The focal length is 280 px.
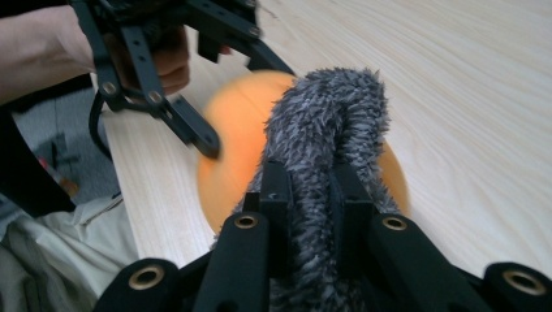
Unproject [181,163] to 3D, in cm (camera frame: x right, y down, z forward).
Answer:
(-9.2, 0.7, 27.7)

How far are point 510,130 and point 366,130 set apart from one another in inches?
8.47

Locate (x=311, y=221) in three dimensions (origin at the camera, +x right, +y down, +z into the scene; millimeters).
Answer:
(10, 19, 81)

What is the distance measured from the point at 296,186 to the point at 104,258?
338mm

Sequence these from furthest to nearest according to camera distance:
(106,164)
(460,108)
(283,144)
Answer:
(106,164), (460,108), (283,144)

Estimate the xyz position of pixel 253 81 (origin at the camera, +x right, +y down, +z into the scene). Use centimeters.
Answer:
(-1.2, -3.9, 14.9)

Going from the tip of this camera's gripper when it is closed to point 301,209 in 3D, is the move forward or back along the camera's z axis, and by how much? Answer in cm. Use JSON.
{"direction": "back", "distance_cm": 2.9}

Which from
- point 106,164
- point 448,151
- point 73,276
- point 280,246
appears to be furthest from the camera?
point 106,164

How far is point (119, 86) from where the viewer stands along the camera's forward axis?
14.5cm

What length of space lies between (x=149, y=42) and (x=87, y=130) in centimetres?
139.4

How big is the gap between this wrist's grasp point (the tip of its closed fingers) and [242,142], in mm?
32

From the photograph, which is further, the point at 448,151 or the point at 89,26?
the point at 448,151

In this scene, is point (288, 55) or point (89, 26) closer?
point (89, 26)

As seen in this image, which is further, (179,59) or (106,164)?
(106,164)

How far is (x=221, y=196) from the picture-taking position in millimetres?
133

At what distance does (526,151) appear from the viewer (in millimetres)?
227

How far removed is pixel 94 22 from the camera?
0.15 metres

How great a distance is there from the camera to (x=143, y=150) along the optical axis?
0.29m

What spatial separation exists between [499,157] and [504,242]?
0.235 ft

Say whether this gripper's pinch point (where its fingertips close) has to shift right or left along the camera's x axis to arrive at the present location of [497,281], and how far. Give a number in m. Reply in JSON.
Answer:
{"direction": "right", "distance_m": 0.034}

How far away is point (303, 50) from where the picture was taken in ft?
1.14

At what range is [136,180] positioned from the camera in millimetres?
274

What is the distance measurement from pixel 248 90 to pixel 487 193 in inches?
7.83

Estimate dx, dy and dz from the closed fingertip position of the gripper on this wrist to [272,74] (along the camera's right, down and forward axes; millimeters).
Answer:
(-10, -51, 43)

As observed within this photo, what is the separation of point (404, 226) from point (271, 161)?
1.75 inches

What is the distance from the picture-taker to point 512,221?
200mm

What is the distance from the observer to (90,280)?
12.09 inches
